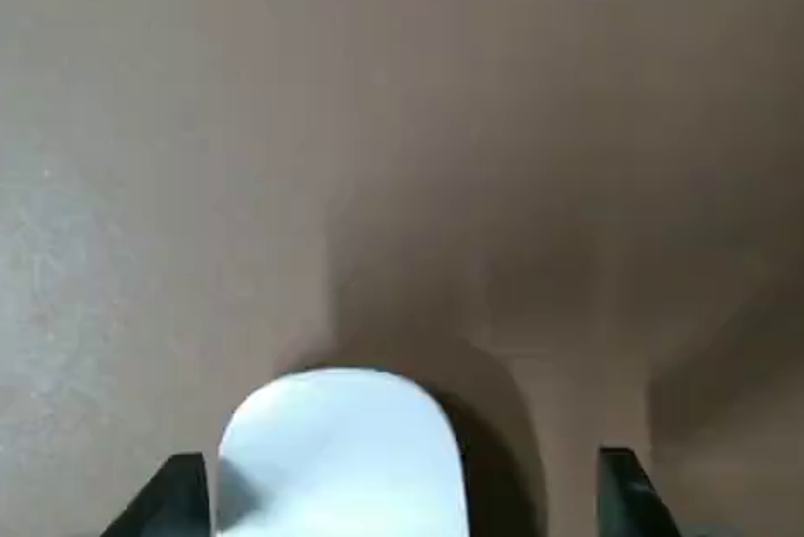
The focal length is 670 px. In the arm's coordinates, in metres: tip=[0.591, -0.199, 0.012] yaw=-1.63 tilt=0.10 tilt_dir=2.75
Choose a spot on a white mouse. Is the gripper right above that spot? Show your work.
White mouse: pixel (342, 496)
Where the gripper would land: (408, 456)
Offset right in the picture ≈ -0.014 m
Offset up in the picture ≈ -0.003 m
Picture right, in the arm's axes = (cos(yaw), sin(yaw)) = (cos(-1.63), sin(-1.63)) = (-0.059, -0.998)
Picture up, in the arm's axes = (-sin(yaw), cos(yaw)) = (0.998, -0.059)
Move = offset right × picture right + offset up × picture up = -0.014 × (-0.059, -0.998) + (-0.003) × (0.998, -0.059) = (-0.002, 0.014) m
Target = tip + move = (0.591, -0.199) + (-0.002, 0.014) = (0.589, -0.185) m
Distance to move = √((-0.002)² + 0.014²) = 0.014 m
Lined up (within 0.02 m)? 0.014 < 0.02, so yes
